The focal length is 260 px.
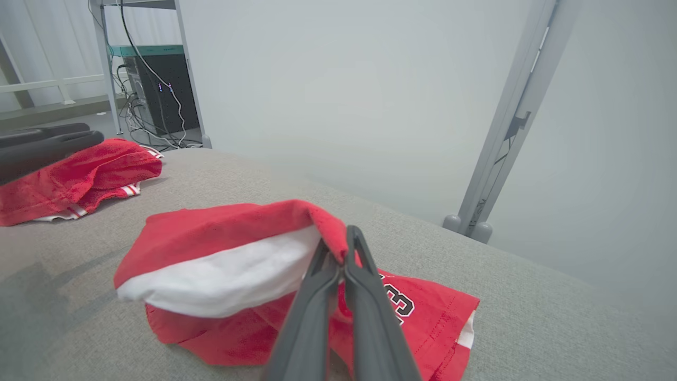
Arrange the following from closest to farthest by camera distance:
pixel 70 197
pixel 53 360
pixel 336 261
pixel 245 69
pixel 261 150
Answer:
pixel 336 261 < pixel 53 360 < pixel 70 197 < pixel 245 69 < pixel 261 150

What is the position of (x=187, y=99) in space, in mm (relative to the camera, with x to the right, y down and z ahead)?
(-894, -659, 1528)

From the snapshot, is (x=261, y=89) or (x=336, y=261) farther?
(x=261, y=89)

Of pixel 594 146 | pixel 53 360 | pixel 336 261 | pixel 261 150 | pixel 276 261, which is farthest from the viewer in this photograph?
pixel 261 150

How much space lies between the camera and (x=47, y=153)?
216 millimetres

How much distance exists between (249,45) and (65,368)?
0.821 m

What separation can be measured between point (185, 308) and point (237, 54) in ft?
2.868

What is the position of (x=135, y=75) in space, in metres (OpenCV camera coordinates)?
(-1.080, -0.722, 1.351)

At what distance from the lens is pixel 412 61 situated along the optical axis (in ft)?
1.826

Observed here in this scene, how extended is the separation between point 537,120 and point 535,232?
0.248 metres

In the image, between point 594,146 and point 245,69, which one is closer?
point 594,146

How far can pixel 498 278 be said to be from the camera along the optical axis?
12.08 inches

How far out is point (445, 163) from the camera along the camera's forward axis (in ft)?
2.010

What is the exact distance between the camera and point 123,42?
1.373m

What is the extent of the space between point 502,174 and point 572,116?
0.158 meters

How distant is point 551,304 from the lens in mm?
278

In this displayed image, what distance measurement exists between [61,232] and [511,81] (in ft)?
2.469

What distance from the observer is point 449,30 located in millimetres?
501

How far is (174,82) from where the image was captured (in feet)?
4.745

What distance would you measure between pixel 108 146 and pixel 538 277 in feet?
1.978

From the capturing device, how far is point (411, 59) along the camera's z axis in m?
0.556

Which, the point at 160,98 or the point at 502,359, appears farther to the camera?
the point at 160,98

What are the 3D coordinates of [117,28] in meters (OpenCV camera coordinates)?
(-1.210, -0.999, 1.364)
